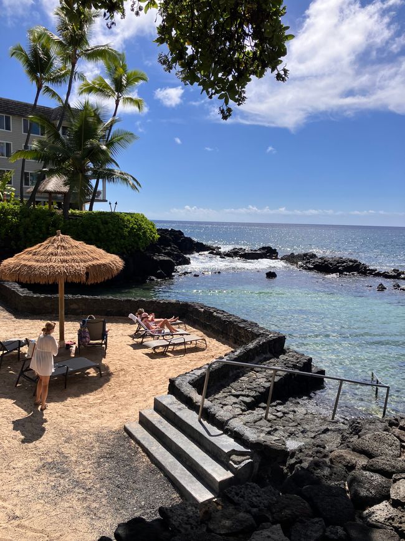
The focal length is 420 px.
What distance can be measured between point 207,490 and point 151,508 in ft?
2.38

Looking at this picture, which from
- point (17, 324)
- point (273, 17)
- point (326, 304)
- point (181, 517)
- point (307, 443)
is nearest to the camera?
point (181, 517)

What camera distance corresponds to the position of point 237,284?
3434 centimetres

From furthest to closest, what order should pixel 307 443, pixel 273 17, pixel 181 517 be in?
1. pixel 307 443
2. pixel 273 17
3. pixel 181 517

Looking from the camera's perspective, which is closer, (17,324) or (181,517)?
(181,517)

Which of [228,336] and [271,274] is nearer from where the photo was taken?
[228,336]

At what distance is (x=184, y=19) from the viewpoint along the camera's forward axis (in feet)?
19.8

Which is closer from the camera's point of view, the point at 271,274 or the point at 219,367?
the point at 219,367

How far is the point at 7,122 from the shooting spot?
3969 centimetres

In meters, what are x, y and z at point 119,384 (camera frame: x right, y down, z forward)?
(-1.74, 2.38, 8.69)

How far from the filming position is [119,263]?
442 inches

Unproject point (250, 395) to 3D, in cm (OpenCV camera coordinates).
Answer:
(103, 270, 900)

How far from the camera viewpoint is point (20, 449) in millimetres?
5973

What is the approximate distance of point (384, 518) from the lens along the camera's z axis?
4.46 m

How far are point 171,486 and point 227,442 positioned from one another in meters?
0.93

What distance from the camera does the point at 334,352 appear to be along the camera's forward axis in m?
15.4

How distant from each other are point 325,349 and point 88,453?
37.8 ft

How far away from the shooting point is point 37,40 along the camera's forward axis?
28.1m

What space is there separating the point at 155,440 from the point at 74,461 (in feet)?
3.94

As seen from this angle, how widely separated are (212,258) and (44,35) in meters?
32.8

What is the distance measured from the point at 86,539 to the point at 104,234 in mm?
22827

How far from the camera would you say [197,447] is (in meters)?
5.91

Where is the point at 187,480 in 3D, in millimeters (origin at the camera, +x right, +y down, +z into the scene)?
(-189, 2709, 5375)
